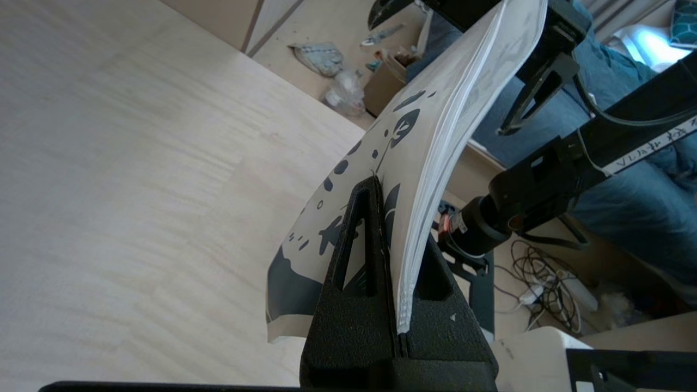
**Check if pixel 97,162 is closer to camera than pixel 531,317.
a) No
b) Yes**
b)

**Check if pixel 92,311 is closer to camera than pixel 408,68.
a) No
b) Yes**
b)

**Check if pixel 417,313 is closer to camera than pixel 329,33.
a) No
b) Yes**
b)

